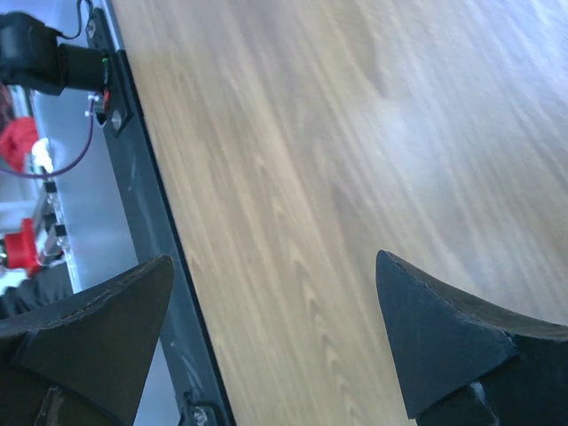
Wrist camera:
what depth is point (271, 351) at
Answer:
Maybe 34 centimeters.
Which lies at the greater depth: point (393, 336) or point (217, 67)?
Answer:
Point (217, 67) is deeper.
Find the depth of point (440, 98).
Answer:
It's 20 centimeters away.
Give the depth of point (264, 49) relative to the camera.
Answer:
The depth is 30 centimeters.
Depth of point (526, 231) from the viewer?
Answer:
Around 18 centimeters.
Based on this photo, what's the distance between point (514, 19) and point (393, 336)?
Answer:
They're about 16 centimeters apart.
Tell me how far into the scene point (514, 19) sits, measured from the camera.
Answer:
About 17 centimeters.
